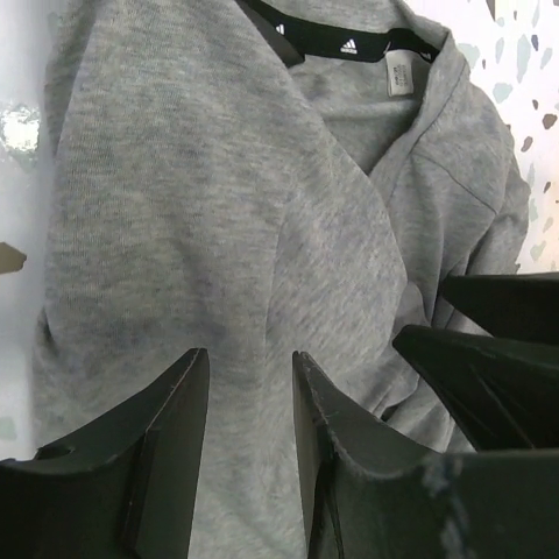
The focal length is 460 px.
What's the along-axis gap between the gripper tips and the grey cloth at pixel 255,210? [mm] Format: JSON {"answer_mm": 53}
